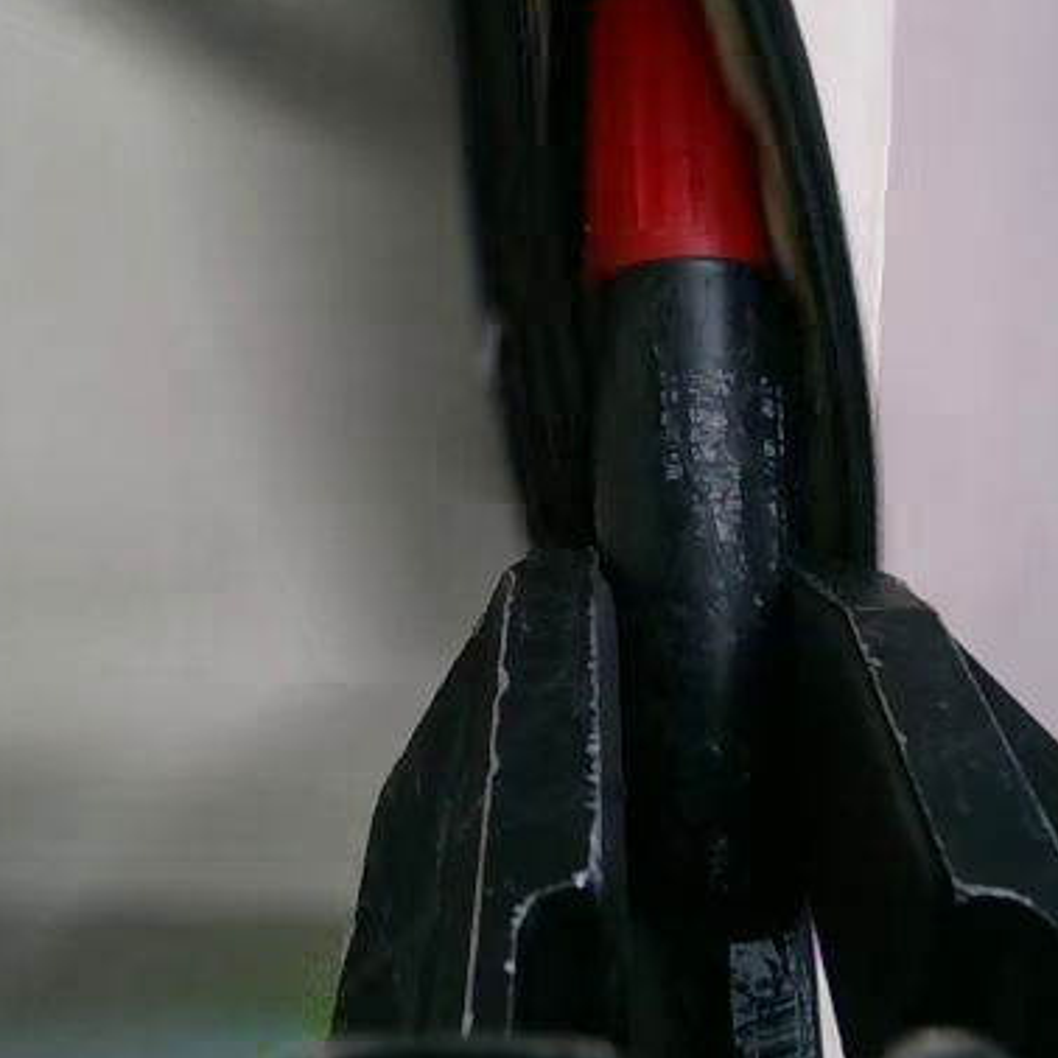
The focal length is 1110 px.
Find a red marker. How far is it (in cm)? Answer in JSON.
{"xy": [667, 149], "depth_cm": 9.4}
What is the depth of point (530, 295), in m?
0.10
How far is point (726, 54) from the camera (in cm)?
9.5
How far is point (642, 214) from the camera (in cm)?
9.4
